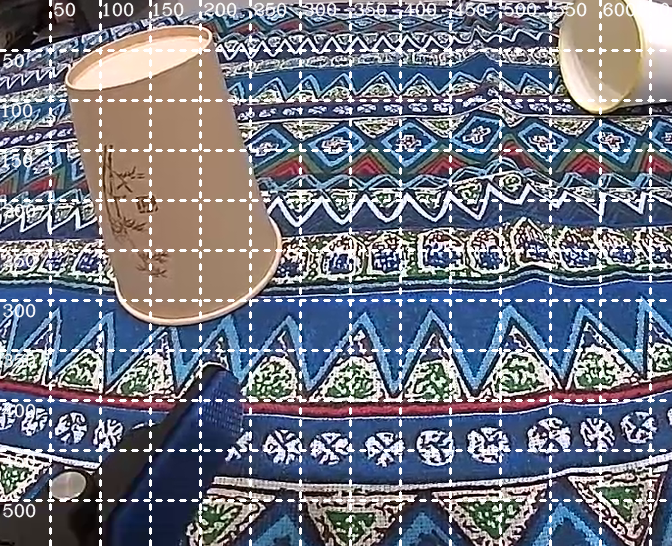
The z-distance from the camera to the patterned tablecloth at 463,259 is 20.0 centimetres.
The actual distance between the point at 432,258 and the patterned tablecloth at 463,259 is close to 1.2 centimetres.
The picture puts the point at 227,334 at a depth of 18.8 centimetres.
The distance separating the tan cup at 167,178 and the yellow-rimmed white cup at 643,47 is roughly 22.6 centimetres.
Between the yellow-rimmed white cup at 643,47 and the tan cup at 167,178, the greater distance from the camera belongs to the yellow-rimmed white cup.
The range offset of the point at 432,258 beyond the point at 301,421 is 4.3 centimetres.
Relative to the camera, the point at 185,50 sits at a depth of 15.6 centimetres.
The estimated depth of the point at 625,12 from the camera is 23.0 centimetres.
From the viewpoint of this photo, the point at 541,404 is 14.9 centimetres away.
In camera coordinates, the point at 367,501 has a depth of 13.7 centimetres.
